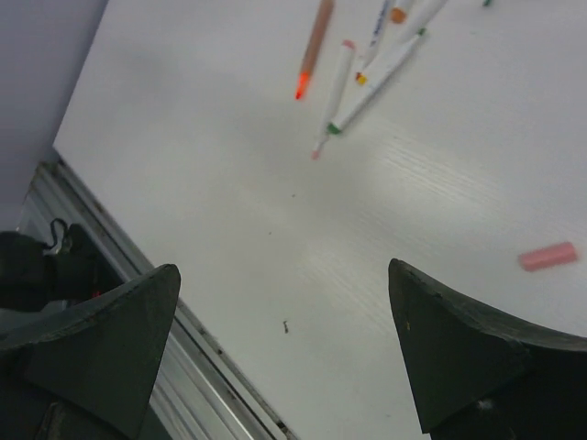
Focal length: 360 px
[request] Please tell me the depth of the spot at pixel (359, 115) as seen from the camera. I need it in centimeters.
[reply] 32.0 centimeters
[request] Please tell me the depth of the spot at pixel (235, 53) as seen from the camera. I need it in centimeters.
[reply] 41.5 centimeters
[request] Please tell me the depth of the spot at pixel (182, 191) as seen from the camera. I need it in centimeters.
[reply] 43.9 centimeters
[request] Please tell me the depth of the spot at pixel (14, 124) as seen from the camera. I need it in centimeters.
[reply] 60.3 centimeters
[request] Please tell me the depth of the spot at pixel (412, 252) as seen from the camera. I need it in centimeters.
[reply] 28.3 centimeters
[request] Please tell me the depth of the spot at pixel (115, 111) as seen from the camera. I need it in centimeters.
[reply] 54.2 centimeters
